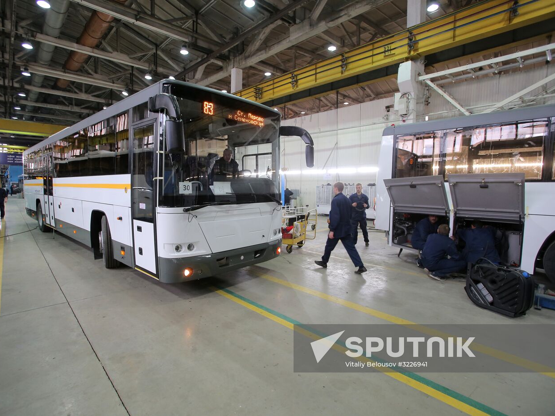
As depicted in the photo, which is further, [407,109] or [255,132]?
[407,109]

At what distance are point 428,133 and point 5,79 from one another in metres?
20.6

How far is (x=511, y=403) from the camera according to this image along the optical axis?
240 cm

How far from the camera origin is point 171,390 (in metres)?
2.46

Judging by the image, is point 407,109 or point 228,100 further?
point 407,109

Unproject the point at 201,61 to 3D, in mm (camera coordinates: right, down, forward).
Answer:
(-3490, -6748, 12836)

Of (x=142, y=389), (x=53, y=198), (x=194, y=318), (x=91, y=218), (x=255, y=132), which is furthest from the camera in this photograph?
(x=53, y=198)

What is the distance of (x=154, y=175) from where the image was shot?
3834mm

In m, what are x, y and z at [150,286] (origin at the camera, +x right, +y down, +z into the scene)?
(-2.31, 1.41, 5.02)

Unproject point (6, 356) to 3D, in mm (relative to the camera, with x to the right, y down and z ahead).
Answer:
(-2855, 1571, 2895)

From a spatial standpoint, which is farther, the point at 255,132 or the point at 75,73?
the point at 75,73

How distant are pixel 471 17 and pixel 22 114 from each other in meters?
28.7

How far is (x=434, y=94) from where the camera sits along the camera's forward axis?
12270 mm

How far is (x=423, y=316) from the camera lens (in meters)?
4.00

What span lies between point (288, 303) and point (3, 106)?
2774 centimetres

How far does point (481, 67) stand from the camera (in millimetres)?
12206

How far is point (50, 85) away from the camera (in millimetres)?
17097

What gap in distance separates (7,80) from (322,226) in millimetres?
17449

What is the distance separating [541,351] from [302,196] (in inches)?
635

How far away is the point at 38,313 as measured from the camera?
3.89m

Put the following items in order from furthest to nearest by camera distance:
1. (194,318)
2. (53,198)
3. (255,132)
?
(53,198)
(255,132)
(194,318)

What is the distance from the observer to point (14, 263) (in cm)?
631

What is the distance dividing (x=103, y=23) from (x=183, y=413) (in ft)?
39.8
